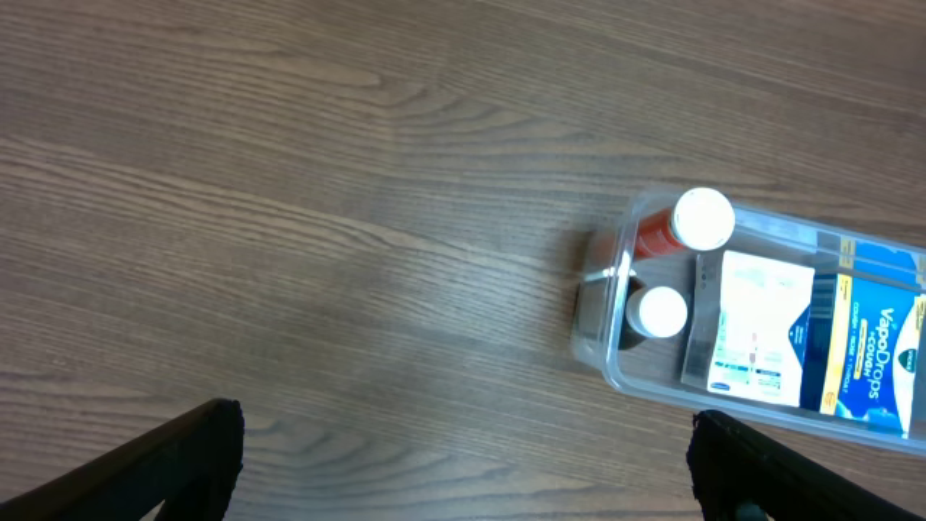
Is the white cap at [702, 216] less broad than 50 mm? Yes or no? Yes.
What camera-frame translation would place the white cap at [702, 216] exactly where the container at [796, 236] is (left/right, up/down, forward/back)? [millimetres] No need to be exact. 104 right / 7 down / 74 forward
